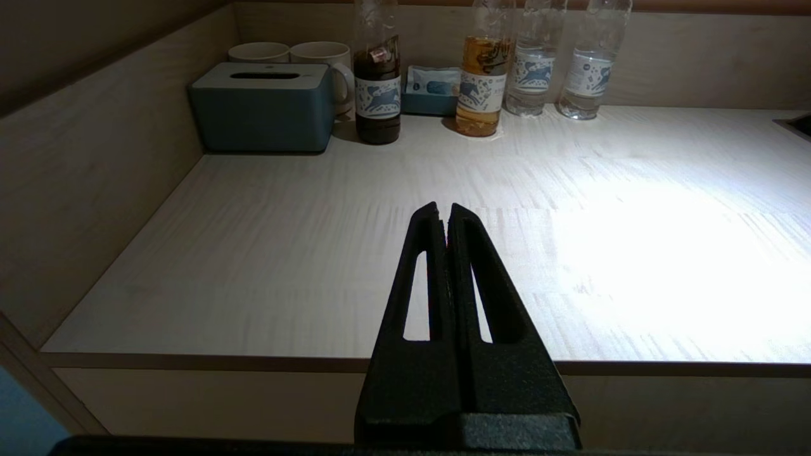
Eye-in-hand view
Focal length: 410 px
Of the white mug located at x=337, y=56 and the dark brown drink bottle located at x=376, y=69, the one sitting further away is the white mug.
